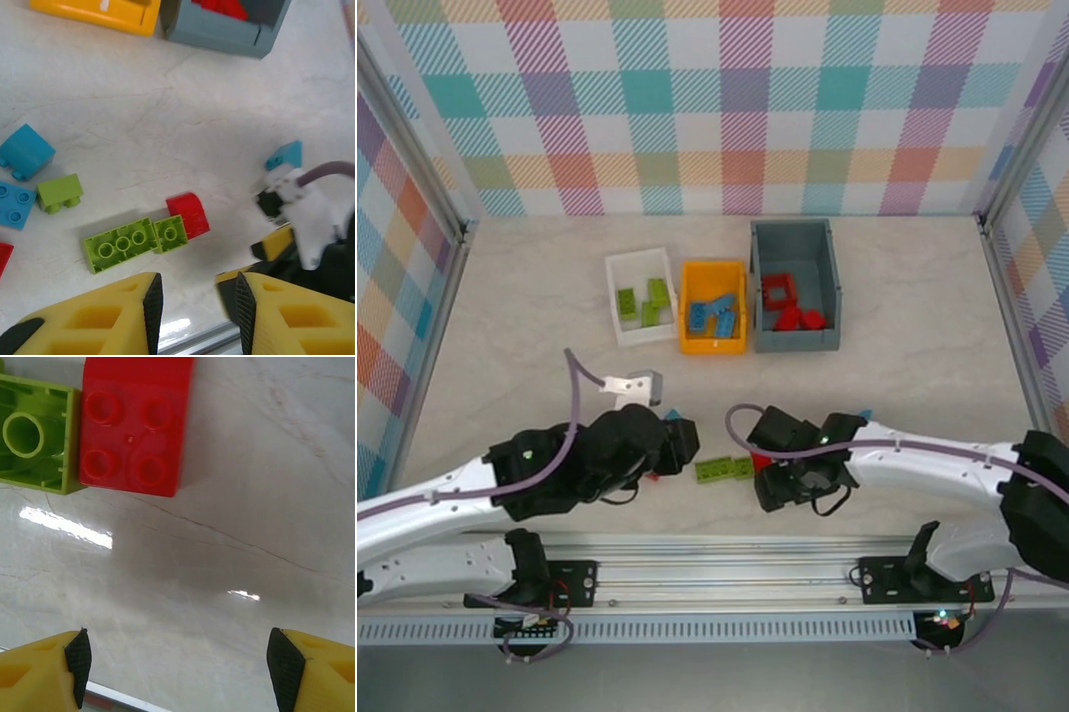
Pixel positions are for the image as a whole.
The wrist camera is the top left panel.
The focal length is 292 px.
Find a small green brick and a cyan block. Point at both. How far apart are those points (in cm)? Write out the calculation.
Small green brick: pixel (60, 192), depth ~ 23.5 cm
Cyan block: pixel (24, 150), depth ~ 23.1 cm
Gap in the image plane ~ 4.3 cm
Depth gap = 23.5 - 23.1 = 0.4 cm
Straight-line distance = sqrt(gap in the image plane**2 + depth gap**2) = sqrt(4.3**2 + 0.4**2) = 4.3 cm
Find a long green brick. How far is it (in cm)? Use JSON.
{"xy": [121, 244], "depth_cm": 26.7}
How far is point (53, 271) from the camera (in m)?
0.25
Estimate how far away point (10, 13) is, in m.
0.27
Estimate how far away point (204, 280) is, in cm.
32.1
